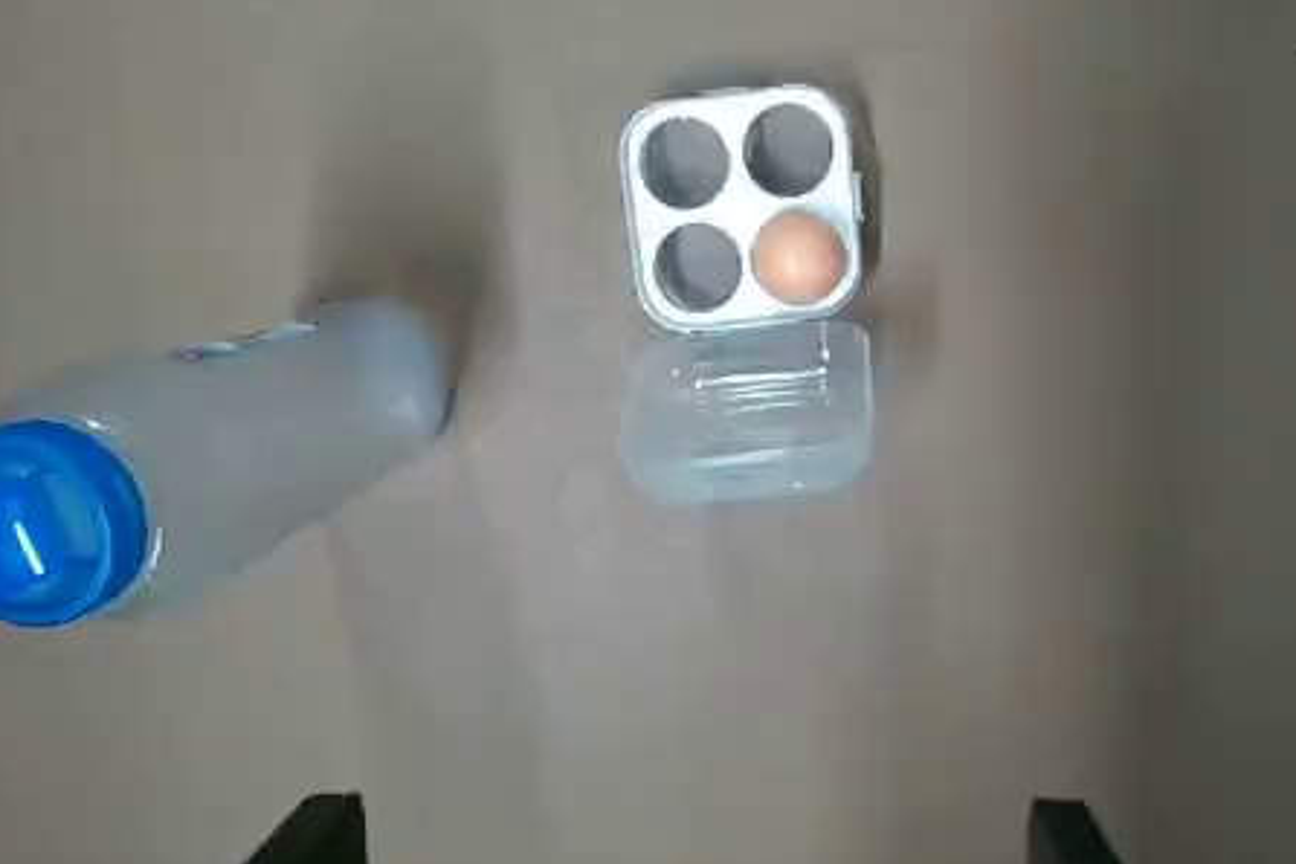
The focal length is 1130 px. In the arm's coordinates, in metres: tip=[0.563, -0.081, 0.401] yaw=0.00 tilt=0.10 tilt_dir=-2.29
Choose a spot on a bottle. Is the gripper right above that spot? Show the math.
Bottle: at (126, 479)
Where the gripper would land: (804, 435)
Gap right in the image ≈ -0.201 m
Gap up in the image ≈ 0.006 m (as if seen from straight overhead; perspective puts the point's pixel below the landing spot)
Image right, in the arm's axes = (cos(yaw), sin(yaw)) = (cos(0.00), sin(0.00)) = (1.000, 0.000)
Image up, in the arm's axes = (-sin(yaw), cos(yaw)) = (0.000, 1.000)
Move = gap right × image right + gap up × image up = -0.201 × (1.000, 0.000) + 0.006 × (0.000, 1.000) = (-0.201, 0.006) m
New position = tip + move = (0.563, -0.081) + (-0.201, 0.006) = (0.362, -0.075) m
Length of the move = √((-0.201)² + 0.006²) = 0.201 m
Lined up (within 0.02 m)? 0.201 ≥ 0.02, so no
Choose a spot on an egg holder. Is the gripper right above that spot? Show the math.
Egg holder: at (749, 407)
Where the gripper would land: (804, 435)
Gap right in the image ≈ -0.030 m
Gap up in the image ≈ -0.004 m
Image right, in the arm's axes = (cos(yaw), sin(yaw)) = (cos(0.00), sin(0.00)) = (1.000, 0.000)
Image up, in the arm's axes = (-sin(yaw), cos(yaw)) = (0.000, 1.000)
Move = gap right × image right + gap up × image up = -0.030 × (1.000, 0.000) + (-0.004) × (0.000, 1.000) = (-0.030, -0.004) m
New position = tip + move = (0.563, -0.081) + (-0.030, -0.004) = (0.533, -0.085) m
Length of the move = √((-0.030)² + (-0.004)²) = 0.030 m
Lined up (within 0.02 m)? 0.030 ≥ 0.02, so no
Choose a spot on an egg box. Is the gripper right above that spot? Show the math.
Egg box: at (717, 160)
Where the gripper would land: (804, 435)
Gap right in the image ≈ -0.044 m
Gap up in the image ≈ 0.108 m
Image right, in the arm's axes = (cos(yaw), sin(yaw)) = (cos(0.00), sin(0.00)) = (1.000, 0.000)
Image up, in the arm's axes = (-sin(yaw), cos(yaw)) = (0.000, 1.000)
Move = gap right × image right + gap up × image up = -0.044 × (1.000, 0.000) + 0.108 × (0.000, 1.000) = (-0.044, 0.108) m
New position = tip + move = (0.563, -0.081) + (-0.044, 0.108) = (0.519, 0.027) m
Length of the move = √((-0.044)² + 0.108²) = 0.117 m
Lined up (within 0.02 m)? 0.117 ≥ 0.02, so no
